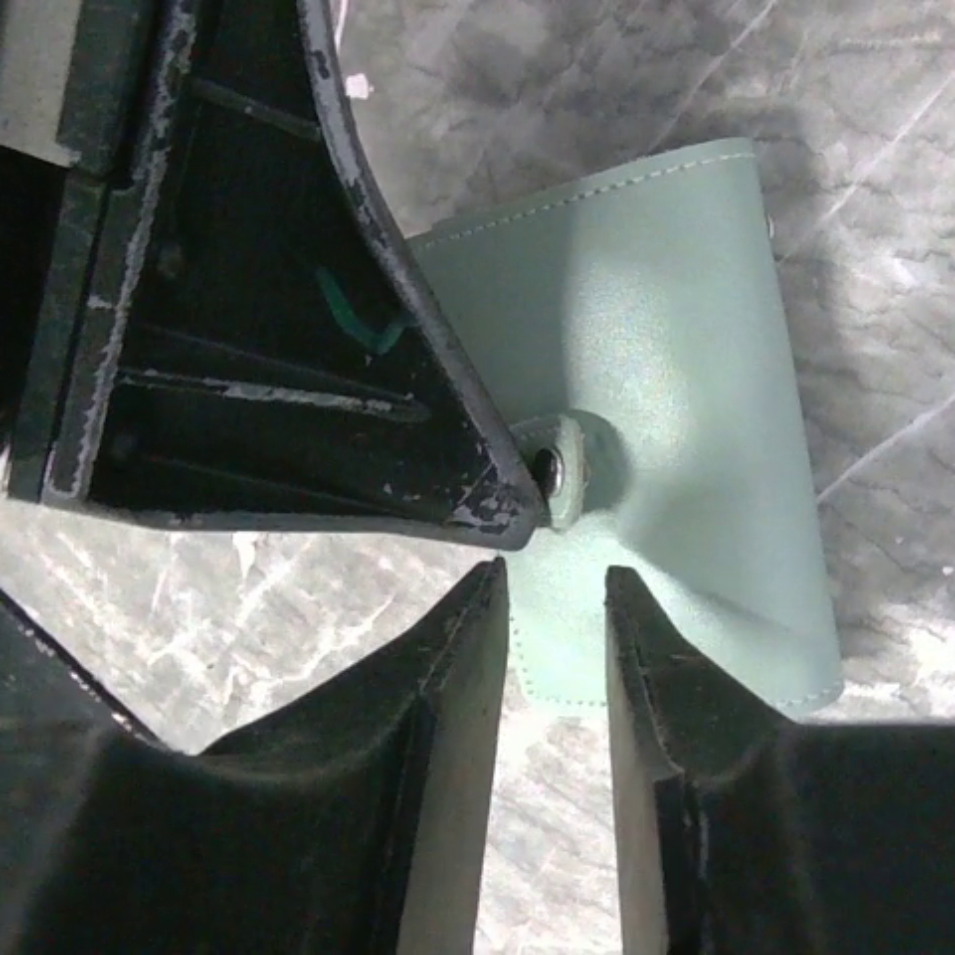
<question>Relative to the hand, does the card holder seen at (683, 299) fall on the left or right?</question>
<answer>right</answer>
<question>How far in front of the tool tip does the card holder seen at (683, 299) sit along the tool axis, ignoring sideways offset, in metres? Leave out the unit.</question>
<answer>0.041</answer>
